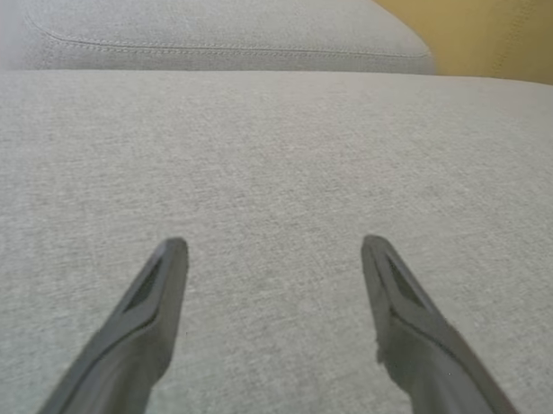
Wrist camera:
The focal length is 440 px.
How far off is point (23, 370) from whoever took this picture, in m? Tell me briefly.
0.116 meters from the camera.
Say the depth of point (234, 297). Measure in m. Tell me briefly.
Roughly 0.148 meters.
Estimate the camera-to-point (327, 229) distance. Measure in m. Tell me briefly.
0.185 meters or so.
